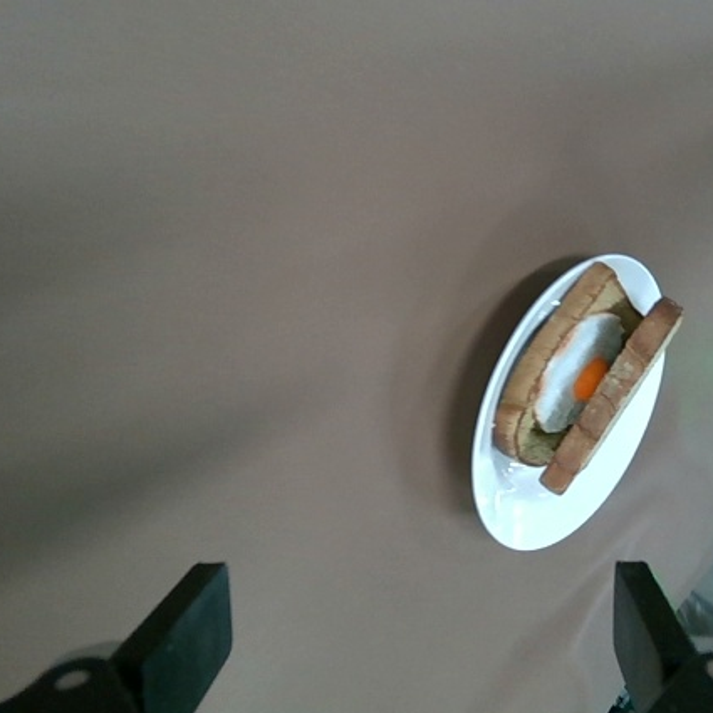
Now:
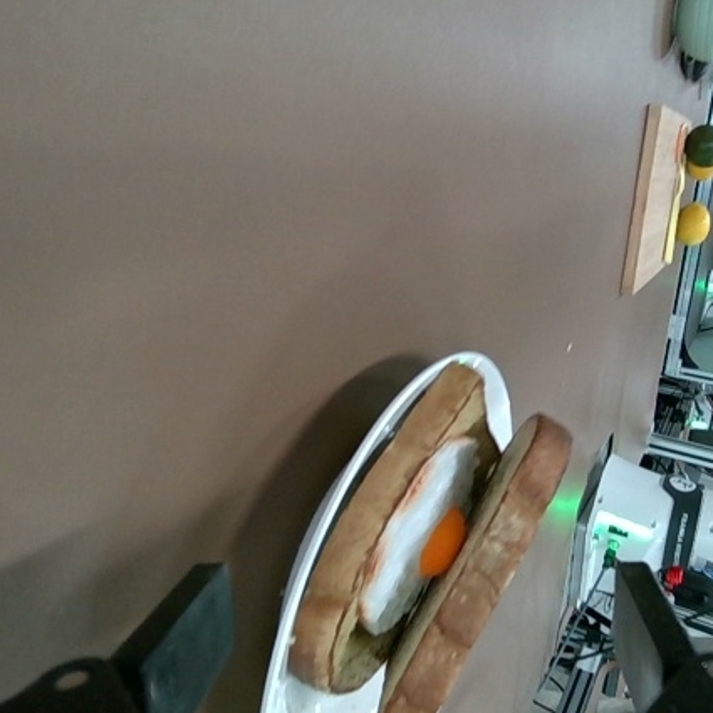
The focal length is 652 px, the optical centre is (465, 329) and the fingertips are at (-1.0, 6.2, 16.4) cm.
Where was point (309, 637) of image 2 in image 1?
[502, 424]
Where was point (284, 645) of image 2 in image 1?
[487, 427]
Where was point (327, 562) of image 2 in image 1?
[513, 385]
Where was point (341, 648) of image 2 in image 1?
[523, 435]
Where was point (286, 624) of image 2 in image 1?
[487, 416]
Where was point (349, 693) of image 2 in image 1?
[534, 467]
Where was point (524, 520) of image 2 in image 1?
[633, 366]
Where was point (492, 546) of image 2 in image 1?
[611, 380]
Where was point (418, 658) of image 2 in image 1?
[565, 443]
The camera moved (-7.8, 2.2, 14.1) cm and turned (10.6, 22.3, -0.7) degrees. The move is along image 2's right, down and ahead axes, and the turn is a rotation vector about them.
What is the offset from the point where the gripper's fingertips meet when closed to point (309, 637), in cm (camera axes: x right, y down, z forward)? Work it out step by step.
Match in image 1: (502, 424)
Lens distortion: small
Without the rotation = (502, 424) rotated by (-10.6, -22.3, 0.7) degrees = (232, 562)
Shift in x = 232 - 309 = -77 px
Pixels from centre = 232 - 465 = -233 px
Depth = (focal length × move right - pixels from centre × move ahead) / shift = (652 × (-7.8) - (-233) × 14.1) / (-77) = (-5085.6 - (-3285.3)) / (-77) = -1800.3 / (-77) = 23.4 cm
Right of the camera = (x - centre x) × depth / focal length = (309 - 465) × 23.4 / 652 = -5.6 cm
Down from the camera = (y - centre y) × depth / focal length = (637 - 329) × 23.4 / 652 = 11.1 cm
Offset = (right, down, depth) - fingertips = (-5.6, 11.1, 23.4) - (-1.0, 6.2, 16.4) = (-4.6, 4.9, 7.0) cm
Is that point where the fingertips would close? no
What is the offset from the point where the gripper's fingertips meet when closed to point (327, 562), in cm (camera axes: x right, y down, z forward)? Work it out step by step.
Match in image 1: (513, 385)
Lens distortion: small
Without the rotation = (513, 385) rotated by (-10.6, -22.3, 0.7) degrees = (247, 517)
Shift in x = 247 - 327 = -80 px
Pixels from centre = 247 - 465 = -218 px
Depth = (focal length × move right - pixels from centre × move ahead) / shift = (652 × (-7.8) - (-218) × 14.1) / (-80) = (-5085.6 - (-3073.8)) / (-80) = -2011.8 / (-80) = 25.1 cm
Right of the camera = (x - centre x) × depth / focal length = (327 - 465) × 25.1 / 652 = -5.3 cm
Down from the camera = (y - centre y) × depth / focal length = (562 - 329) × 25.1 / 652 = 9.0 cm
Offset = (right, down, depth) - fingertips = (-5.3, 9.0, 25.1) - (-1.0, 6.2, 16.4) = (-4.3, 2.8, 8.7) cm
Is that point where the fingertips would close? no
